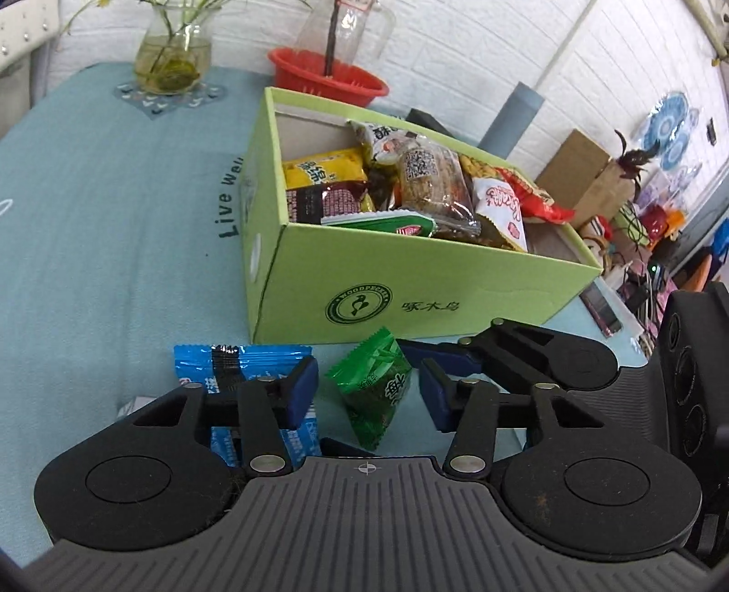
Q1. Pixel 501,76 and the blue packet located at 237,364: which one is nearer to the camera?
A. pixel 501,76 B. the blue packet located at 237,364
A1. B

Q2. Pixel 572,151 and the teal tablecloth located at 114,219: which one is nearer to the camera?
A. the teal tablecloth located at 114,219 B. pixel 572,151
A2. A

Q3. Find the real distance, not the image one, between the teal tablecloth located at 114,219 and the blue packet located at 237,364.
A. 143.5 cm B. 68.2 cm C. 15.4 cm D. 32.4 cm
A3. C

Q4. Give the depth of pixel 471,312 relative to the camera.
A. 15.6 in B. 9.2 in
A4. B

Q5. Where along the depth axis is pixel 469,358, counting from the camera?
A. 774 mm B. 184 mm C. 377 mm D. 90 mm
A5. B

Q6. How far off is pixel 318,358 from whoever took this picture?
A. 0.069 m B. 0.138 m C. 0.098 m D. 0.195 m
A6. D

